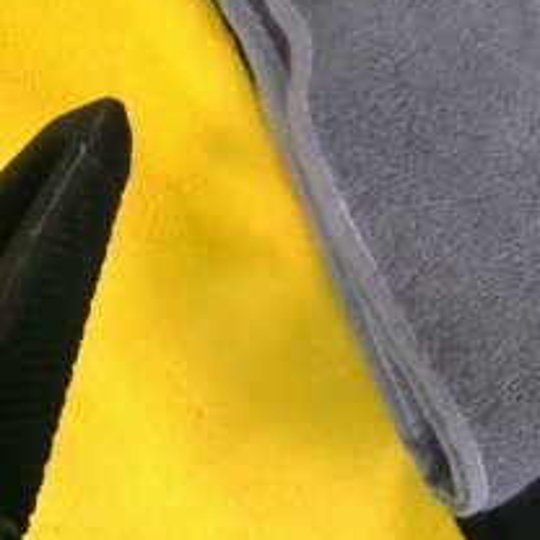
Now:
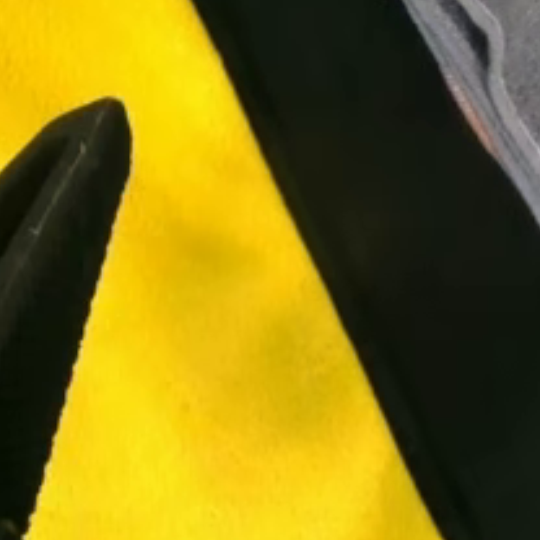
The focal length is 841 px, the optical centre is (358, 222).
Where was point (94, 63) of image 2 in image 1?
[95, 42]
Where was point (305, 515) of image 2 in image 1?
[325, 526]
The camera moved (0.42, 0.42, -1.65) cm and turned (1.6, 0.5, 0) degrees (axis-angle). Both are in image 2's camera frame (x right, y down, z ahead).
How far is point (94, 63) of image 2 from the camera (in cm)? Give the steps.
In image 1: (95, 42)
Lens distortion: small
With the camera's turn undone = (95, 42) rotated by (-1.6, -0.5, 0) degrees = (88, 66)
Shift in x = 88 - 94 = -6 px, too small to triangulate
Depth ~ 21.6 cm
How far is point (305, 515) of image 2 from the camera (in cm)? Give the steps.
In image 1: (325, 526)
Lens distortion: small
With the camera's turn undone = (325, 526) rotated by (-1.6, -0.5, 0) degrees = (317, 553)
Shift in y = 553 - 515 = 38 px
Pixels from centre = 553 - 222 = 331 px
Depth = (focal length * move down - pixels from centre * move ahead) / shift = (841 * 0.42 - 331 * (-1.65)) / 38 = (353.22 - (-546.15)) / 38 = 899.37 / 38 = 23.7 cm
